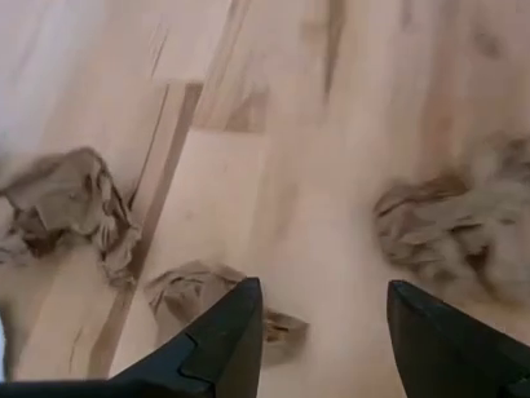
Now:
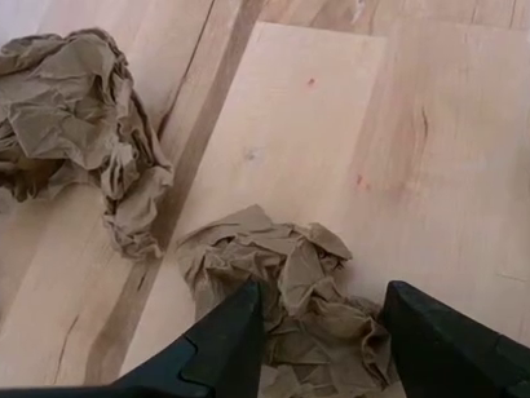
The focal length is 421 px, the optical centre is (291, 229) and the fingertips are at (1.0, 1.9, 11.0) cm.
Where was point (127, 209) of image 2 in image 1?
[112, 257]
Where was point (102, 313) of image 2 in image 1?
[97, 328]
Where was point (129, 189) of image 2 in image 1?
[112, 245]
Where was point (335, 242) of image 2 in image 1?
[235, 274]
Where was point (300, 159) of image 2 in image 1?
[221, 215]
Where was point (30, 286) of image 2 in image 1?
[46, 314]
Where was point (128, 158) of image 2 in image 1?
[112, 225]
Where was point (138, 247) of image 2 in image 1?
[121, 279]
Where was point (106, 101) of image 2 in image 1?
[94, 190]
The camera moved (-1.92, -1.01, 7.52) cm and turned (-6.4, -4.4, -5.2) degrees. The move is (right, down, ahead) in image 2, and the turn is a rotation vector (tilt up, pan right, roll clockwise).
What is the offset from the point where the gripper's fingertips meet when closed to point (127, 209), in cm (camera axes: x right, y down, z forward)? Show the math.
Same point in image 1: (112, 257)
Lens distortion: small
Corrected for the turn = (112, 257) rotated by (6.4, 4.4, 5.2) degrees = (149, 195)
Disparity in x = 149 - 127 = 22 px
Pixels from centre = 149 - 291 = -142 px
Depth = (focal length × move right - pixels from centre × move ahead) / disparity = (421 × (-1.92) - (-142) × 7.52) / 22 = (-808.32 - (-1067.84)) / 22 = 259.52 / 22 = 11.8 cm
Right of the camera = (x - centre x) × depth / focal length = (127 - 291) × 11.8 / 421 = -4.6 cm
Down from the camera = (y - centre y) × depth / focal length = (209 - 229) × 11.8 / 421 = -0.6 cm
From the fingertips = (right, down, depth) - fingertips = (-4.6, -0.6, 11.8) - (1.0, 1.9, 11.0) = (-5.6, -2.5, 0.8) cm
Between the fingers? no
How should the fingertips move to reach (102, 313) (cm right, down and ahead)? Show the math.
Same point in image 1: (97, 328)
Lens distortion: small
Corrected for the turn = (97, 328) rotated by (6.4, 4.4, 5.2) degrees = (132, 262)
Disparity in y = 262 - 313 = -51 px
Pixels from centre = 262 - 229 = 33 px
Depth = (focal length × move down - pixels from centre × move ahead) / disparity = (421 × (-1.01) - 33 × 7.52) / (-51) = (-425.21 - 248.16) / (-51) = -673.37 / (-51) = 13.2 cm
Right of the camera = (x - centre x) × depth / focal length = (102 - 291) × 13.2 / 421 = -5.9 cm
Down from the camera = (y - centre y) × depth / focal length = (313 - 229) × 13.2 / 421 = 2.6 cm
From the fingertips = (right, down, depth) - fingertips = (-5.9, 2.6, 13.2) - (1.0, 1.9, 11.0) = (-6.9, 0.7, 2.2) cm
Between the fingers? no
